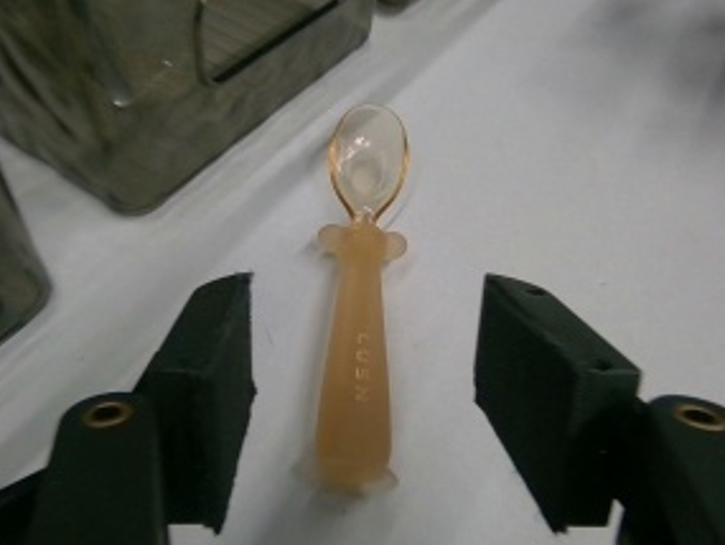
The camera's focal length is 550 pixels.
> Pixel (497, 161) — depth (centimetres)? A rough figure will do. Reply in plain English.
Measured from the camera, pixel (497, 161) is 22 centimetres away.
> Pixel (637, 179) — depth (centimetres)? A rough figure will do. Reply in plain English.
Measured from the camera, pixel (637, 179) is 23 centimetres away.
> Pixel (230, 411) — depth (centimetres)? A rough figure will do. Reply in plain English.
Measured from the camera, pixel (230, 411) is 8 centimetres away.
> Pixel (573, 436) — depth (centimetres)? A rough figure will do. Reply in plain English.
Measured from the camera, pixel (573, 436) is 7 centimetres away.
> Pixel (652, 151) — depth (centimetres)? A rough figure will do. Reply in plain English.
Measured from the camera, pixel (652, 151) is 24 centimetres away.
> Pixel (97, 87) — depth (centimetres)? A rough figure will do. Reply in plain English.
Measured from the camera, pixel (97, 87) is 14 centimetres away.
